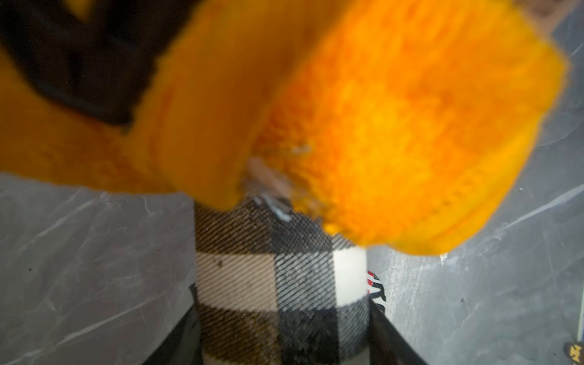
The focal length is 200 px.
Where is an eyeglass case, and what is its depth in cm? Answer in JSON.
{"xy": [277, 277], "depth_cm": 6.3}
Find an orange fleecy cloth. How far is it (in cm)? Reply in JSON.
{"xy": [394, 126], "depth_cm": 5.0}
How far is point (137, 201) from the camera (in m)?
0.246
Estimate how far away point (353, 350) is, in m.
0.068
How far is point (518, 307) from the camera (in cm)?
19.3
